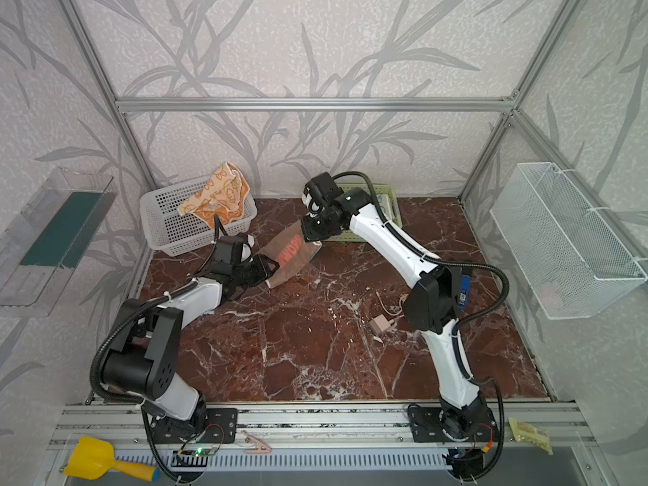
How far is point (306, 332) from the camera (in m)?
0.909
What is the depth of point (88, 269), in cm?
88.5
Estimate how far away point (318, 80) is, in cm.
94.4
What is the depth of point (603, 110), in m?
0.720
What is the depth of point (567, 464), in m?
0.720
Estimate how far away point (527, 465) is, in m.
0.719
